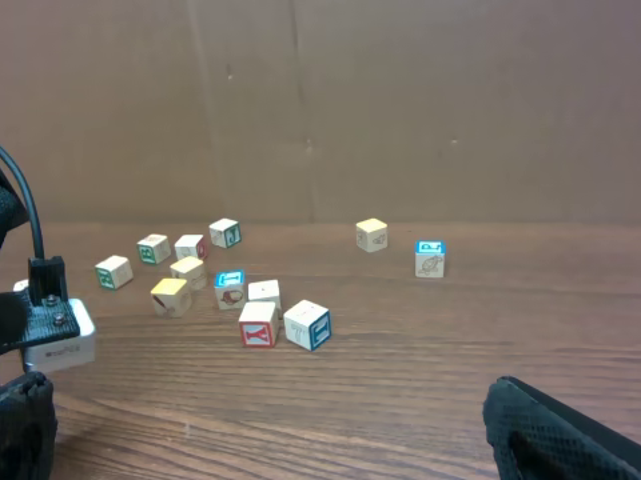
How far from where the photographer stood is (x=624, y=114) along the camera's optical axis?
0.52 meters

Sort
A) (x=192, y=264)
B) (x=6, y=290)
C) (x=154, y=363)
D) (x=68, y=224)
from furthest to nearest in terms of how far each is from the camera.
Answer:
(x=68, y=224)
(x=6, y=290)
(x=192, y=264)
(x=154, y=363)

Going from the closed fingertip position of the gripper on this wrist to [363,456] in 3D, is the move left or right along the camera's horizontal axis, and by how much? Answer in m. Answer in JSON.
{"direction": "right", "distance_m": 0.038}

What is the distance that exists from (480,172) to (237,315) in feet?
1.19

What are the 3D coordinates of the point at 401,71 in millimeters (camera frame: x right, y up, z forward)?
(98, 208, 543)

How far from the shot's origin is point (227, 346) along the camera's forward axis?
1.331 ft

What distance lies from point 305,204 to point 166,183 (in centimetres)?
23.6

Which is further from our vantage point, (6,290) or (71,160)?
(71,160)

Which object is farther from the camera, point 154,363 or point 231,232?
point 231,232

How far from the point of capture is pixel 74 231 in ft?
2.35

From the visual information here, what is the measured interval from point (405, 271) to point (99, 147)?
0.54 meters

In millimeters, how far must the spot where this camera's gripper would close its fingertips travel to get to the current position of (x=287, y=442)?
237

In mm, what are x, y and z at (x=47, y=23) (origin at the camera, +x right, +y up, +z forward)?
(-413, 329, 612)

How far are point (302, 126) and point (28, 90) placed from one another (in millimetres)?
479

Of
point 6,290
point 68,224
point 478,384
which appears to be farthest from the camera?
point 68,224

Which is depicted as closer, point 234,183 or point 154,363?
point 154,363

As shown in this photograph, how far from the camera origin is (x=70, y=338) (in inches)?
9.69

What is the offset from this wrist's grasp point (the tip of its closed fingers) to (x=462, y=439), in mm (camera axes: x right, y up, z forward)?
(104, -100, 206)

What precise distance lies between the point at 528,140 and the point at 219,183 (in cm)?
42.7

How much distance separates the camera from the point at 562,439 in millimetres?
76

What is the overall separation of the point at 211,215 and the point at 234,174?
88 millimetres

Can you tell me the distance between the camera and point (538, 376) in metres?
0.35

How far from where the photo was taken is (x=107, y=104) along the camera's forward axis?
651 mm

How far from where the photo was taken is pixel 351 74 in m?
0.56

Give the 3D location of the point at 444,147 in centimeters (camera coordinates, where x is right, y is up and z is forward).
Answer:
(15.7, 12.0, 57.5)

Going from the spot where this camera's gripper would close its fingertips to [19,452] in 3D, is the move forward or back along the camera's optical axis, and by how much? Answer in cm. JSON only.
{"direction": "back", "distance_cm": 2.0}

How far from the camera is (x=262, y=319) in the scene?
0.39 meters
